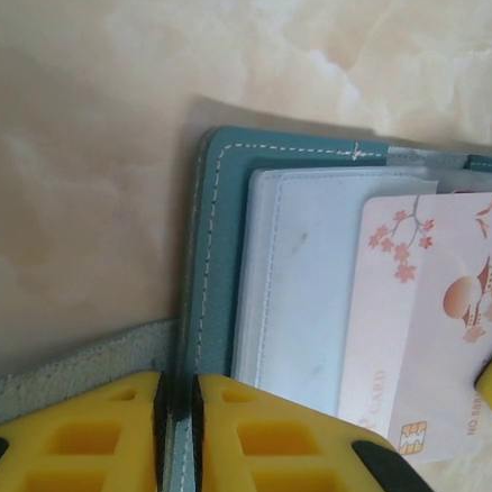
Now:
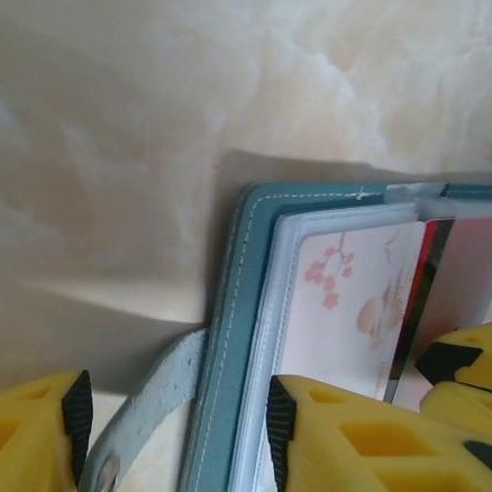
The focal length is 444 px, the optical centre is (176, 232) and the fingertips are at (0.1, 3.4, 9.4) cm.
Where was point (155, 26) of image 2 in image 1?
[115, 20]
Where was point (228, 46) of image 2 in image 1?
[206, 42]
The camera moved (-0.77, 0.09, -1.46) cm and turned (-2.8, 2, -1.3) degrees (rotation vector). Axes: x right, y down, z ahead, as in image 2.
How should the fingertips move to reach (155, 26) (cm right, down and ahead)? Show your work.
Same point in image 1: (115, 20)
Lens distortion: small
With the camera's turn undone = (115, 20) rotated by (2.8, -2, 1.3) degrees = (103, -10)
Parallax in x = 103 - 155 = -52 px
Pixels from centre = 103 - 176 = -73 px
Depth = (focal length · move right - pixels from centre · move ahead) / parallax = (444 · (-0.77) - (-73) · (-1.46)) / (-52) = (-341.88 - 106.58) / (-52) = -448.46 / (-52) = 8.6 cm
Right of the camera = (x - centre x) · depth / focal length = (155 - 176) · 8.6 / 444 = -0.4 cm
Down from the camera = (y - centre y) · depth / focal length = (26 - 232) · 8.6 / 444 = -4.0 cm
Offset = (right, down, depth) - fingertips = (-0.4, -4.0, 8.6) - (0.1, 3.4, 9.4) = (-0.5, -7.4, -0.8) cm
Between the fingers? no
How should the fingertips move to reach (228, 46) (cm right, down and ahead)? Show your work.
Same point in image 1: (206, 42)
Lens distortion: small
With the camera's turn undone = (206, 42) rotated by (2.8, -2, 1.3) degrees = (196, 17)
Parallax in x = 196 - 228 = -32 px
Pixels from centre = 196 - 176 = 20 px
Depth = (focal length · move right - pixels from centre · move ahead) / parallax = (444 · (-0.77) - 20 · (-1.46)) / (-32) = (-341.88 - (-29.2)) / (-32) = -312.68 / (-32) = 9.8 cm
Right of the camera = (x - centre x) · depth / focal length = (228 - 176) · 9.8 / 444 = 1.1 cm
Down from the camera = (y - centre y) · depth / focal length = (46 - 232) · 9.8 / 444 = -4.1 cm
Offset = (right, down, depth) - fingertips = (1.1, -4.1, 9.8) - (0.1, 3.4, 9.4) = (1.0, -7.5, 0.4) cm
Between the fingers? no
